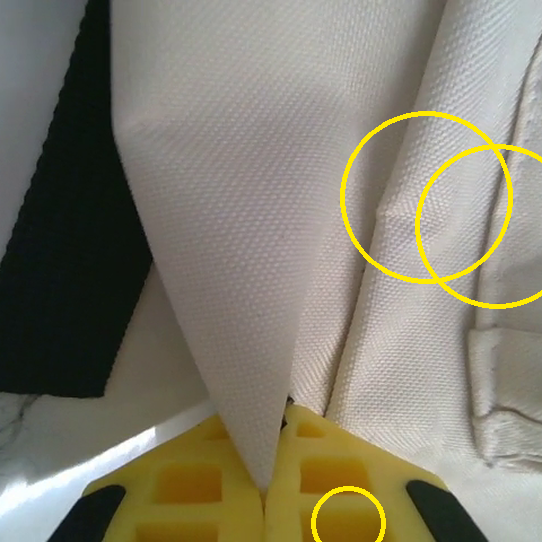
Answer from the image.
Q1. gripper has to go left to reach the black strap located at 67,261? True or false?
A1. True

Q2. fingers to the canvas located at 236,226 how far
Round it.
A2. 2 in

